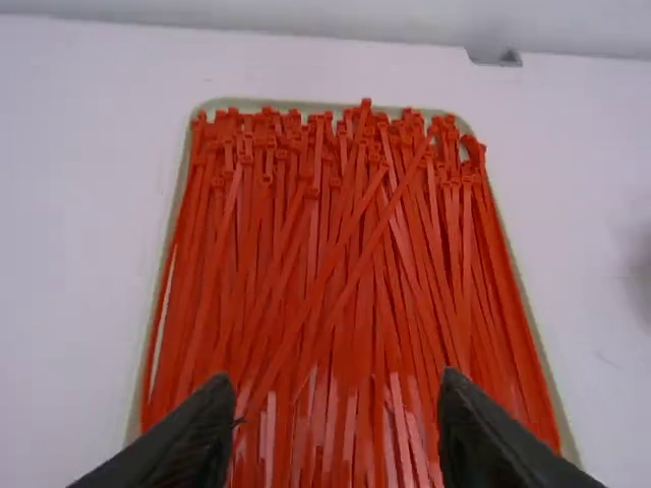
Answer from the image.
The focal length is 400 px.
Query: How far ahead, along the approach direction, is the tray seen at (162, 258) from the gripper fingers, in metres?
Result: 0.171 m.
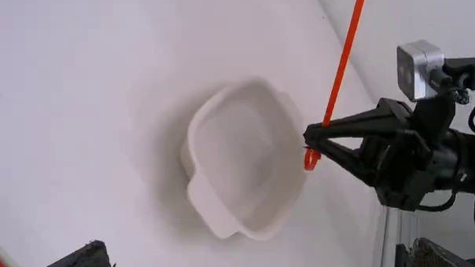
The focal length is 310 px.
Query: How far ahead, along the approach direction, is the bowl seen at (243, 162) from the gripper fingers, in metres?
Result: 0.250 m.
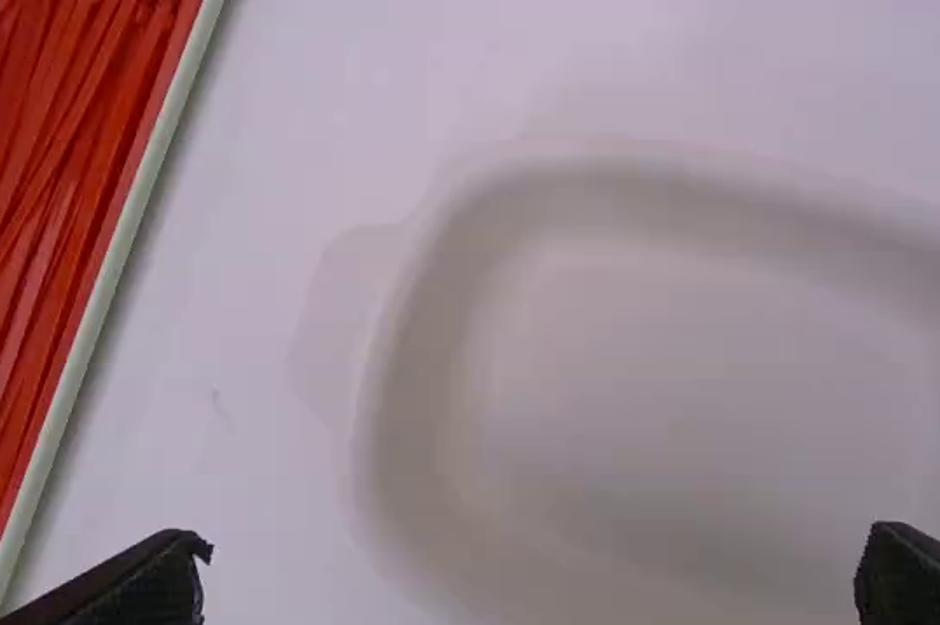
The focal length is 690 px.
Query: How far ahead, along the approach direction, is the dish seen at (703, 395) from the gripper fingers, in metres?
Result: 0.117 m.
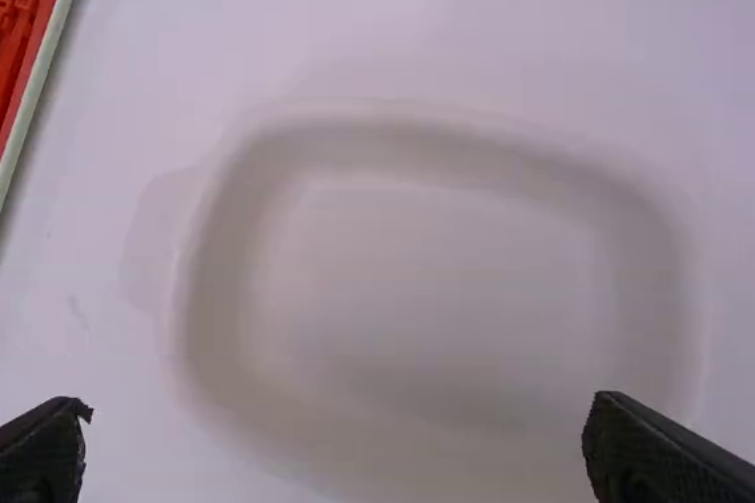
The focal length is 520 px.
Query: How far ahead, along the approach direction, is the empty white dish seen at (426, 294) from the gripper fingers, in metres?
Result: 0.124 m.
